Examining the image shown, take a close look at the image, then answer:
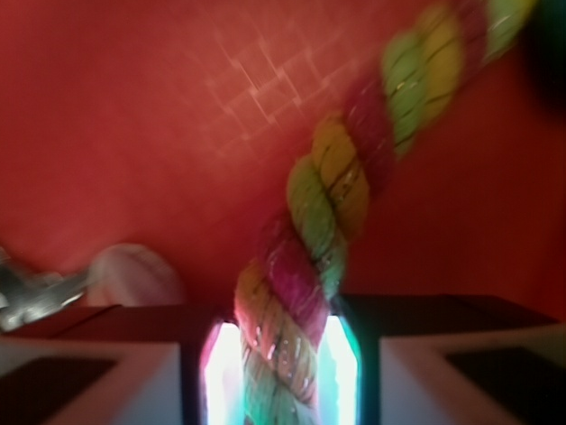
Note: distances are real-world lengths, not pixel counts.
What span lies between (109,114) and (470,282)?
0.402 ft

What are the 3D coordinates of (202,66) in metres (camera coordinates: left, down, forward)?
(0.022, -0.041, 0.081)

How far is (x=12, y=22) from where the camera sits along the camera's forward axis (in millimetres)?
79

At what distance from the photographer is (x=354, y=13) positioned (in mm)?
77

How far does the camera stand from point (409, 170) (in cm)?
8.6

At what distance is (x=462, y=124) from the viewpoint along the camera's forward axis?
82 millimetres

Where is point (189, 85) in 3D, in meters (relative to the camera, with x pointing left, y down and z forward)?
(0.026, -0.036, 0.083)

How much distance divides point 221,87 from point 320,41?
3.0cm

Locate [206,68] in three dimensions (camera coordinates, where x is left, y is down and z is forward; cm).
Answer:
(2.1, -4.0, 8.2)

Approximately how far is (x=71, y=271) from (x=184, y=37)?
85 millimetres

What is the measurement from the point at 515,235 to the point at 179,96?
0.356 ft

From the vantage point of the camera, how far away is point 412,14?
75mm

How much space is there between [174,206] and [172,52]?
44 mm

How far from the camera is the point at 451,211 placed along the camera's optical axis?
0.09 metres

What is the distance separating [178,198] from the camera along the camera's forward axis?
9.0cm

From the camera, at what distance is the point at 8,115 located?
0.281 feet

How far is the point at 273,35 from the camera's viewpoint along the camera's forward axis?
0.260ft
